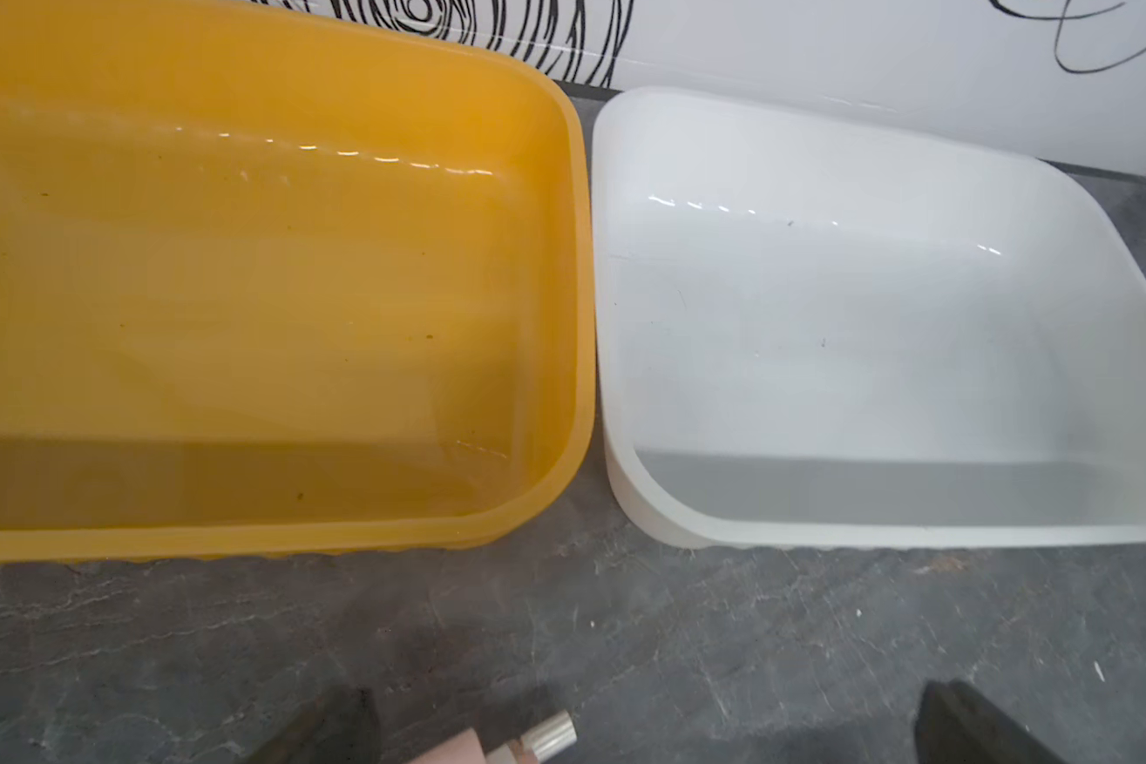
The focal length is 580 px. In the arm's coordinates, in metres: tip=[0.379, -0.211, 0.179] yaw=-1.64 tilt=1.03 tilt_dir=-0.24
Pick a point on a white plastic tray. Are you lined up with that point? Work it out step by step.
White plastic tray: at (896, 361)
Where the gripper would land if lowered vertically: (534, 731)
Error right in the image ≈ 0.217 m
Error up in the image ≈ 0.196 m
Image right, in the arm's axes = (cos(yaw), sin(yaw)) = (cos(-1.64), sin(-1.64)) = (-0.069, -0.998)
Image up, in the arm's axes = (-sin(yaw), cos(yaw)) = (0.998, -0.069)
Move = error right · image right + error up · image up = 0.217 · (-0.069, -0.998) + 0.196 · (0.998, -0.069) = (0.181, -0.230) m
Goal = tip + move = (0.379, -0.211) + (0.181, -0.230) = (0.560, -0.441) m
Length of the move = √(0.181² + (-0.230)²) = 0.293 m
Lined up (within 0.02 m)? 0.293 ≥ 0.02, so no
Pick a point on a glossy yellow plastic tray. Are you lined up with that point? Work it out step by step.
Glossy yellow plastic tray: at (205, 241)
Where the gripper would land if lowered vertically: (534, 731)
Error right in the image ≈ -0.182 m
Error up in the image ≈ 0.202 m
Image right, in the arm's axes = (cos(yaw), sin(yaw)) = (cos(-1.64), sin(-1.64)) = (-0.069, -0.998)
Image up, in the arm's axes = (-sin(yaw), cos(yaw)) = (0.998, -0.069)
Move = error right · image right + error up · image up = -0.182 · (-0.069, -0.998) + 0.202 · (0.998, -0.069) = (0.214, 0.168) m
Goal = tip + move = (0.379, -0.211) + (0.214, 0.168) = (0.593, -0.043) m
Length of the move = √(0.214² + 0.168²) = 0.272 m
Lined up (within 0.02 m)? 0.272 ≥ 0.02, so no
